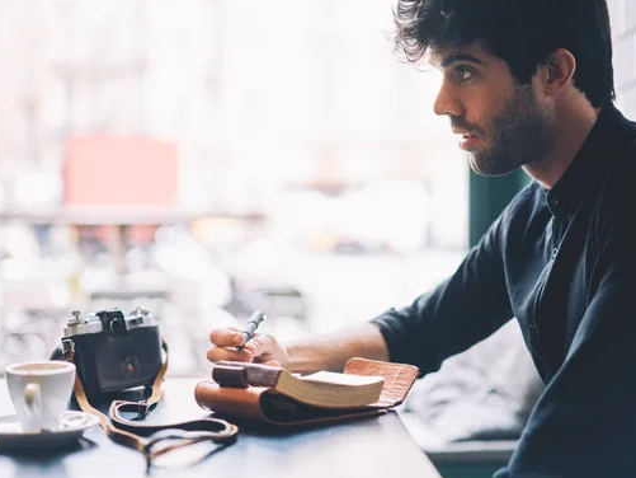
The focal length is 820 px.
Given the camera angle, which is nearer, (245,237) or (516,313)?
(516,313)

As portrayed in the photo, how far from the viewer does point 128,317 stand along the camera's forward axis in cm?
121

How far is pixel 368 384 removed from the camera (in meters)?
1.10

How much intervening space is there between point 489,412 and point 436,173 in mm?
1070

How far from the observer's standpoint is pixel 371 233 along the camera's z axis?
3206 mm

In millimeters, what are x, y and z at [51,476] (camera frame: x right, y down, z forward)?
(-277, 246, 846)

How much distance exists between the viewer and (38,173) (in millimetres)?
3204

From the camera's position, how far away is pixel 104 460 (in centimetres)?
90

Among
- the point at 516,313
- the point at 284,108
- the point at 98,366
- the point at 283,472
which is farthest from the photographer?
the point at 284,108

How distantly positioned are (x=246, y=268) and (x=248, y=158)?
449mm

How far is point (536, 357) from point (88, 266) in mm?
2426

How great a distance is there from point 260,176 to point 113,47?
781mm

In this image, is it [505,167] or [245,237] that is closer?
[505,167]

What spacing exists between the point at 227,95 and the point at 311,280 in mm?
794

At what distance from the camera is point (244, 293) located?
10.8 ft

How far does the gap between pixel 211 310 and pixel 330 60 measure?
110 centimetres

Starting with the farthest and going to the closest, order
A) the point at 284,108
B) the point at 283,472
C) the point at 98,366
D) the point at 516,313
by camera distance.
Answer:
the point at 284,108 → the point at 516,313 → the point at 98,366 → the point at 283,472

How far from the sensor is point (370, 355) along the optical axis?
144cm

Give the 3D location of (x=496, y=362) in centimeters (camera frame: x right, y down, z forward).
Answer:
(53, 37, 244)

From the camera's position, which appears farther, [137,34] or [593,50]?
[137,34]

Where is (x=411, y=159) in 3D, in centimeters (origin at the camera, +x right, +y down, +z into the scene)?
(36, -31, 316)

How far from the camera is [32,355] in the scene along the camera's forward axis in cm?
328

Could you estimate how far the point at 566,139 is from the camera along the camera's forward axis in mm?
1263
